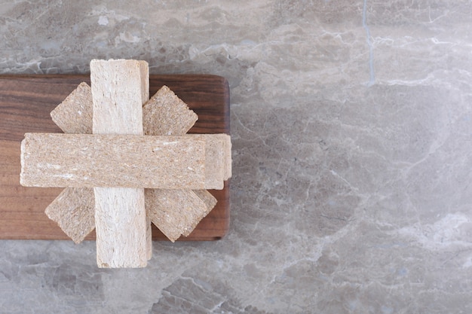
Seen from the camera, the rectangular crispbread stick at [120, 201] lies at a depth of 37.3 cm.
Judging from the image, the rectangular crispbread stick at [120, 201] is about 13.0 cm long.
